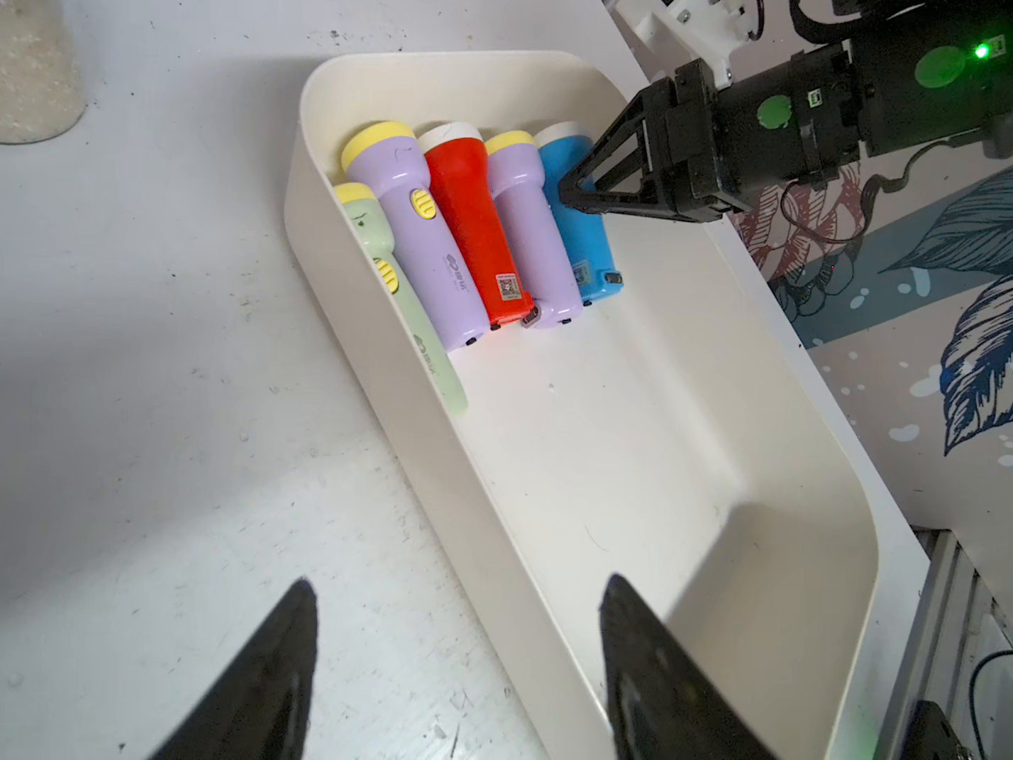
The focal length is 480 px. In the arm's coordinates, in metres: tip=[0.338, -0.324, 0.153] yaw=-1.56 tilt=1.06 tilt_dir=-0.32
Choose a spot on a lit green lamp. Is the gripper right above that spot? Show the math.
Lit green lamp: pixel (982, 50)
Going straight down, the gripper lands at: (295, 600)
Offset right in the picture ≈ 0.189 m
Offset up in the picture ≈ 0.181 m
Picture right, in the arm's axes = (cos(yaw), sin(yaw)) = (cos(-1.56), sin(-1.56)) = (0.011, -1.000)
Picture up, in the arm's axes = (-sin(yaw), cos(yaw)) = (1.000, 0.011)
Move = offset right * picture right + offset up * picture up = 0.189 * (0.011, -1.000) + 0.181 * (1.000, 0.011) = (0.183, -0.187) m
New position = tip + move = (0.338, -0.324) + (0.183, -0.187) = (0.521, -0.511) m
Distance to move = sqrt(0.183^2 + (-0.187)^2) = 0.262 m
Lined up (within 0.02 m)? 0.262 >= 0.02, so no
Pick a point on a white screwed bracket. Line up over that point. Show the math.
White screwed bracket: pixel (692, 6)
Going straight down, the gripper lands at: (295, 600)
Offset right in the picture ≈ 0.140 m
Offset up in the picture ≈ 0.278 m
Picture right, in the arm's axes = (cos(yaw), sin(yaw)) = (cos(-1.56), sin(-1.56)) = (0.011, -1.000)
Picture up, in the arm's axes = (-sin(yaw), cos(yaw)) = (1.000, 0.011)
Move = offset right * picture right + offset up * picture up = 0.140 * (0.011, -1.000) + 0.278 * (1.000, 0.011) = (0.280, -0.137) m
New position = tip + move = (0.338, -0.324) + (0.280, -0.137) = (0.618, -0.461) m
Distance to move = sqrt(0.280^2 + (-0.137)^2) = 0.312 m
Lined up to begin with (within 0.02 m)? 0.312 >= 0.02, so no
